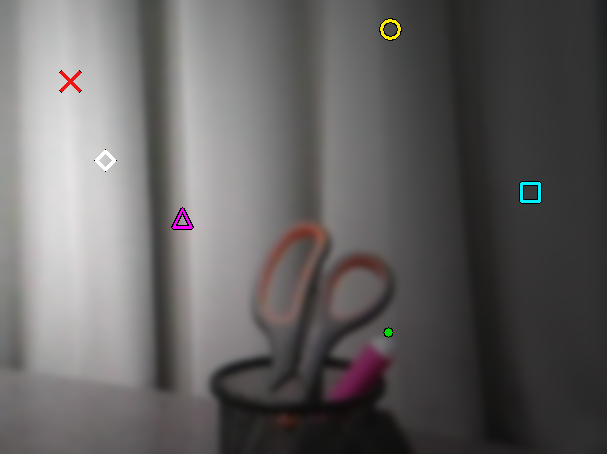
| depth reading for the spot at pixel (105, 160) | 74.9 centimetres |
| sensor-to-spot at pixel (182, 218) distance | 76.3 centimetres |
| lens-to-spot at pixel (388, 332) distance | 66.8 centimetres |
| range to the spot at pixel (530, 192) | 63.8 centimetres |
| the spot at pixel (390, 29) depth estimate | 63.2 centimetres |
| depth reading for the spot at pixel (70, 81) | 74.7 centimetres |
